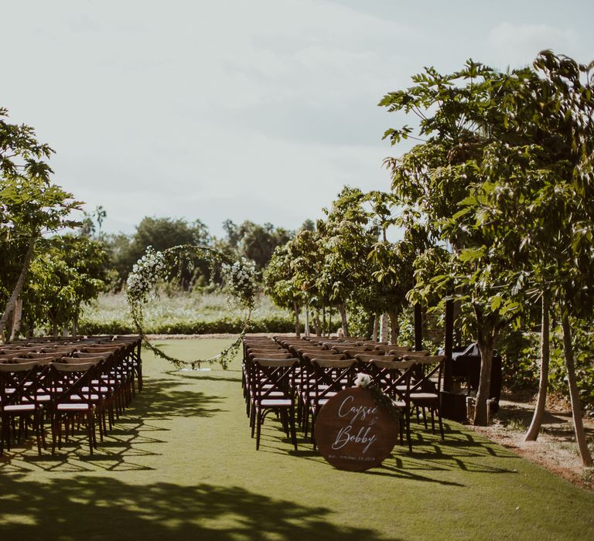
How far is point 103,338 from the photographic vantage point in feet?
43.6

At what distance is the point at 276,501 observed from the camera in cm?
558

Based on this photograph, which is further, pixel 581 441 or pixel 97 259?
pixel 97 259

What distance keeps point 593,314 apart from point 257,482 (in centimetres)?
358

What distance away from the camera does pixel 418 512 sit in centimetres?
537

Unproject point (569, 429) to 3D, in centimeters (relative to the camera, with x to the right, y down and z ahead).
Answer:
(388, 226, 942)

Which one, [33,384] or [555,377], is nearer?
[33,384]

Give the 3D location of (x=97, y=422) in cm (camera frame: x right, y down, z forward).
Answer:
(-283, 215, 935)

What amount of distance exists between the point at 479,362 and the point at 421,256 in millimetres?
2999

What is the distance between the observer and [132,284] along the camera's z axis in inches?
623

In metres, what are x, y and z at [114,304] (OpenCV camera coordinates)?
(-10.77, 1.99, 39.12)

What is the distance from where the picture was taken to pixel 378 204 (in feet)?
44.0

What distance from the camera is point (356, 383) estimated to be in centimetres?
664

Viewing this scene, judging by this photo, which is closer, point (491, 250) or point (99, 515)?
point (99, 515)

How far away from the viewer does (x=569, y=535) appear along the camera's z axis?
4945 mm

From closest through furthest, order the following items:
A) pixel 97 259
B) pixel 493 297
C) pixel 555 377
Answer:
pixel 493 297
pixel 555 377
pixel 97 259

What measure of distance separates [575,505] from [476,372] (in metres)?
5.85

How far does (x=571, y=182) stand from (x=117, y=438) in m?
6.03

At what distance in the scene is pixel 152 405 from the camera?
11281 millimetres

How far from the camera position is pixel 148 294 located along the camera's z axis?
1616 centimetres

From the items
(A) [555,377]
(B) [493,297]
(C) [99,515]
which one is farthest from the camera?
(A) [555,377]

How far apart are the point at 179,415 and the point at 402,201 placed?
4.95 m

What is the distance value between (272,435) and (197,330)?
79.4ft
